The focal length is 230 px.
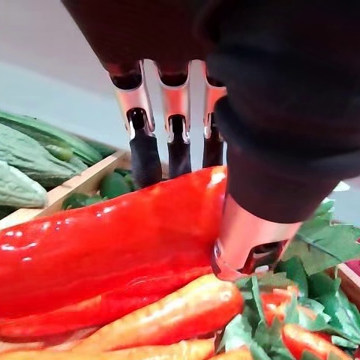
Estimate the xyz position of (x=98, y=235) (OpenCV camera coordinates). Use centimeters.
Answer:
(-3.7, 2.5, 10.6)

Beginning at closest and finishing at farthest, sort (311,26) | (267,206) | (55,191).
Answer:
(311,26), (267,206), (55,191)

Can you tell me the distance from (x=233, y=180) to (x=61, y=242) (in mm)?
84

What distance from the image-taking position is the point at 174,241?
0.103 meters

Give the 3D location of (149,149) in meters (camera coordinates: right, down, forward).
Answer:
(-0.018, -0.019, 0.140)

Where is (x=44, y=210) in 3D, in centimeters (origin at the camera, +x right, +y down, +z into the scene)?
(-13.0, 3.0, 23.5)

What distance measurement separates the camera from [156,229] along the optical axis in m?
0.104

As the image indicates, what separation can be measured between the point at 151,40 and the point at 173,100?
6.6 centimetres

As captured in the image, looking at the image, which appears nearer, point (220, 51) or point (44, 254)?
point (220, 51)

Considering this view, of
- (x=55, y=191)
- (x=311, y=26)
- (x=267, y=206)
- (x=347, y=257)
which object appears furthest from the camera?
(x=55, y=191)

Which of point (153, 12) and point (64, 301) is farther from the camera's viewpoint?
point (64, 301)

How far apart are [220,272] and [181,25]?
9.1 centimetres

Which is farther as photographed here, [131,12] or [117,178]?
[117,178]

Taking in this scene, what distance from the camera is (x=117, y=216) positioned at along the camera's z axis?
108 mm

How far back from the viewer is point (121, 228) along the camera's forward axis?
0.348 ft

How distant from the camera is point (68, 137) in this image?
402 mm

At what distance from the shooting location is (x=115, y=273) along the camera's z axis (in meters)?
0.107

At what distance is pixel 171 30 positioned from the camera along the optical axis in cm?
7.1

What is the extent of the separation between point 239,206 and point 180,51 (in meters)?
0.056

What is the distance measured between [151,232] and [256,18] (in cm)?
8.6

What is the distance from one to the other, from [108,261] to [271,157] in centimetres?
8.6

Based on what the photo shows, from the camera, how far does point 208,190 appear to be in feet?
0.339

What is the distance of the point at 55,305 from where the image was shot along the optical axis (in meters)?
0.113
